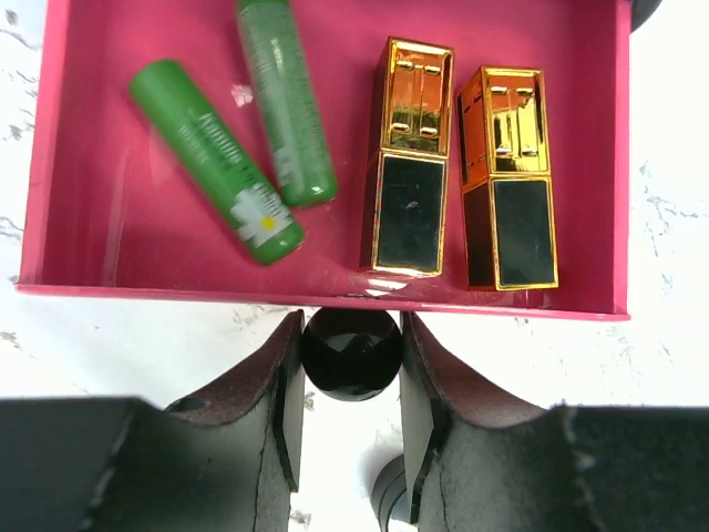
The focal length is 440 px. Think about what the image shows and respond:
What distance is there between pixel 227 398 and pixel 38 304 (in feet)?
0.595

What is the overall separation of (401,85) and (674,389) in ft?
0.843

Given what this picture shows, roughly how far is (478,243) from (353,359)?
62 millimetres

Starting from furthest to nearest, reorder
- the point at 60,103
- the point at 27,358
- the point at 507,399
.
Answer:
the point at 27,358 > the point at 60,103 > the point at 507,399

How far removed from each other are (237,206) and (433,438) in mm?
89

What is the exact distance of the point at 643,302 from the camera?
0.861 feet

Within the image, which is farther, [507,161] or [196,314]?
[196,314]

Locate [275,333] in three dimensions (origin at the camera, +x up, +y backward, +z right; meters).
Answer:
(-0.018, -0.122, -0.024)

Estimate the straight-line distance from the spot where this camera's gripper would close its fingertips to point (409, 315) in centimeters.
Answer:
2.0

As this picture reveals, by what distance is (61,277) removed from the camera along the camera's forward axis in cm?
11.4

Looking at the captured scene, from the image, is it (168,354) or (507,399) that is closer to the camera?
(507,399)

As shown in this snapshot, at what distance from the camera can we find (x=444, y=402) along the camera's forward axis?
79 millimetres

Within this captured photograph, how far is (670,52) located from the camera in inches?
10.74

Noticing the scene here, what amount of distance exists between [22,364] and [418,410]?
198 mm

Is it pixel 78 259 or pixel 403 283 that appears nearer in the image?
pixel 78 259

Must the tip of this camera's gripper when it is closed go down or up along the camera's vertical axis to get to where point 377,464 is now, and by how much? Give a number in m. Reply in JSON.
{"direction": "down", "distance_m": 0.086}

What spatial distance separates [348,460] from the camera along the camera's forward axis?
22.8cm

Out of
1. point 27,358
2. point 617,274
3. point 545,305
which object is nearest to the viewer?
point 617,274

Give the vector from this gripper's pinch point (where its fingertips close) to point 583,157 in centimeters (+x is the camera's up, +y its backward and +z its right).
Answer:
(5.8, -0.6, 8.2)

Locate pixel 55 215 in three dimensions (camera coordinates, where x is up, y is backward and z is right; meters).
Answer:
(0.013, -0.109, -0.078)

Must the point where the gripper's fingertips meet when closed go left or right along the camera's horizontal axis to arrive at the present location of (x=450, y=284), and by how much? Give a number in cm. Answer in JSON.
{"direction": "right", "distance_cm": 3.4}

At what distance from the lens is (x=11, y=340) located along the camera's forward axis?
0.202 metres

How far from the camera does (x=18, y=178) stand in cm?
20.5

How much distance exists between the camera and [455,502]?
71 millimetres

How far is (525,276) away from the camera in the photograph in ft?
0.455

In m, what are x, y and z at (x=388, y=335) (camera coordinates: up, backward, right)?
(-0.019, -0.125, 0.008)
